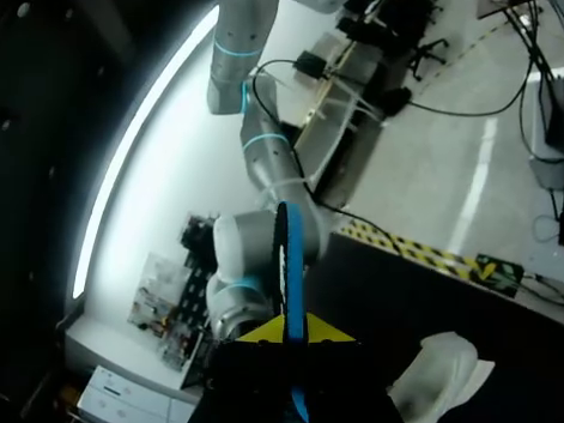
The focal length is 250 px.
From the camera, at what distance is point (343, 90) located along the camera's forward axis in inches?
112.69

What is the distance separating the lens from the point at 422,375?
237 mm

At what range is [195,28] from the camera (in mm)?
2282

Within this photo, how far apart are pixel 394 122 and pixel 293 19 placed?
7.191ft

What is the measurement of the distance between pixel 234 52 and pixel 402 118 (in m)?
2.391

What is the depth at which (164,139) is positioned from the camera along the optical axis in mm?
2804

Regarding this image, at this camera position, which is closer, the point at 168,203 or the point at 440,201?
the point at 440,201

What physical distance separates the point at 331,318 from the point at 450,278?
1.162 feet

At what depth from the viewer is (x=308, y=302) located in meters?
0.767

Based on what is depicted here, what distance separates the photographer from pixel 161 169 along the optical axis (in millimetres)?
2828

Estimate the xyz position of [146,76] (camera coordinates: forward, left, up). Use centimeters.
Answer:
(238.7, 163.0, 161.2)

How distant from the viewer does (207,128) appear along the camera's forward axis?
113.31 inches

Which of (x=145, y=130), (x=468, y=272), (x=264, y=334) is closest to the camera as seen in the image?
(x=264, y=334)

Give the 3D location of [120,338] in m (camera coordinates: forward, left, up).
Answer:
(2.894, 2.483, -1.872)

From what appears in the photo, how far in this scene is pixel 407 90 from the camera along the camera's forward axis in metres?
2.290

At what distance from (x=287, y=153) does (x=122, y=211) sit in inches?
122.58

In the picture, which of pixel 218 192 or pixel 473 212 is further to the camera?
pixel 218 192
